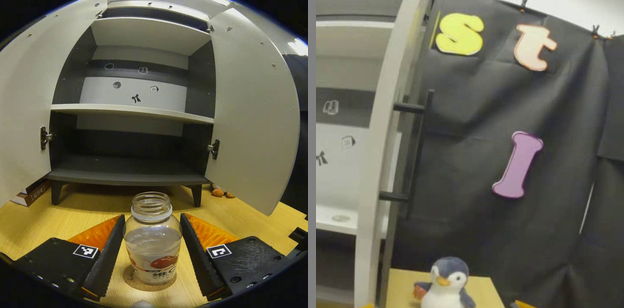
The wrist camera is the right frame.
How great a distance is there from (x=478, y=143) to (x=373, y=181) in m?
0.818

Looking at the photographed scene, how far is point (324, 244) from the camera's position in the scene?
72.8 cm

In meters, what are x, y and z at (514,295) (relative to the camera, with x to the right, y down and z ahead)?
(0.244, 0.764, 1.108)

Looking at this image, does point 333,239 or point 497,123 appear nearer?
point 333,239

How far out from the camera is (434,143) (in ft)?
3.323

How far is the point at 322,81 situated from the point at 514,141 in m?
0.743

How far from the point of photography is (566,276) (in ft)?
3.626

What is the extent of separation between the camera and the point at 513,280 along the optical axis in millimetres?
1100

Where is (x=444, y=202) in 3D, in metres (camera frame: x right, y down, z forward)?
(-0.103, 0.217, 1.027)

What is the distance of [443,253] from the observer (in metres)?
1.032

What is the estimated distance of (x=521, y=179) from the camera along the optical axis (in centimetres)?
107.5

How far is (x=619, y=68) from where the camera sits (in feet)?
3.296

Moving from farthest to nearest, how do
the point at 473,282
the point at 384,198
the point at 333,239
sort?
the point at 473,282 > the point at 333,239 > the point at 384,198

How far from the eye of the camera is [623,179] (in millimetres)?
942

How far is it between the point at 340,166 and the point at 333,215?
209mm

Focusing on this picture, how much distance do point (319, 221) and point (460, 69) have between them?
2.670 ft

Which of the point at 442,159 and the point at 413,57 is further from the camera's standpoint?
the point at 442,159

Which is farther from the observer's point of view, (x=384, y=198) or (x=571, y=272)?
(x=571, y=272)

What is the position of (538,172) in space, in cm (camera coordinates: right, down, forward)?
(28.6, 8.0, 108.2)

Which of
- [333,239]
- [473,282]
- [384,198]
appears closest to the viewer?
[384,198]

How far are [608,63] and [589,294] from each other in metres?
1.187

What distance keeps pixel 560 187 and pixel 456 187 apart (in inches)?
17.77

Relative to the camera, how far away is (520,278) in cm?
110.5
